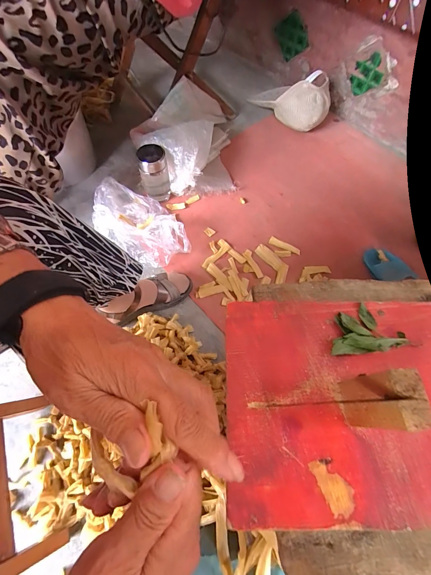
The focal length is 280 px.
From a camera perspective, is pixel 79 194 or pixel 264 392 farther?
pixel 79 194

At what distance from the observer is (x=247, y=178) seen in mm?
889

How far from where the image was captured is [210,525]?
524 mm

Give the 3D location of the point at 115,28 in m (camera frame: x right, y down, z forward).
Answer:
(-0.176, -0.457, 0.499)

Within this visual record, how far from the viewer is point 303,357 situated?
0.792 ft

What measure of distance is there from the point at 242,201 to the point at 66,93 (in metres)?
0.49

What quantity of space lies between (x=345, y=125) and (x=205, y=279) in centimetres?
78.5

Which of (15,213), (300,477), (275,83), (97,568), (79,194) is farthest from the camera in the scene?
(275,83)

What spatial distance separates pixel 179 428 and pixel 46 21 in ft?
1.99

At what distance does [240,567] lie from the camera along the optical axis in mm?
454

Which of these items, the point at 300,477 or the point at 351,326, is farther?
the point at 351,326

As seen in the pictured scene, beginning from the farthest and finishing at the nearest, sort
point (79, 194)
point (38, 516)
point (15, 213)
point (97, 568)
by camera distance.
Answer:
point (79, 194)
point (38, 516)
point (15, 213)
point (97, 568)

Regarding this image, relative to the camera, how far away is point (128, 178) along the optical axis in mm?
889

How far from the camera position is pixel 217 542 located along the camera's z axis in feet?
1.65

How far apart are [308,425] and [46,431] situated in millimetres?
604

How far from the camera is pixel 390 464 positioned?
0.21m

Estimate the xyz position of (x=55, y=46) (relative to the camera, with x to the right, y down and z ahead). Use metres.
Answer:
(-0.258, -0.390, 0.457)

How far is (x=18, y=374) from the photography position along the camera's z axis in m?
0.65

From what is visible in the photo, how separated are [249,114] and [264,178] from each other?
0.928 ft

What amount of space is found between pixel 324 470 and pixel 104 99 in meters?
1.15

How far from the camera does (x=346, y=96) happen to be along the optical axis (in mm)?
951

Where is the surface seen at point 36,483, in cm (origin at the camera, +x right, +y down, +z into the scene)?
(-34.8, 38.1, 55.0)

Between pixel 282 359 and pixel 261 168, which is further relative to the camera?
pixel 261 168
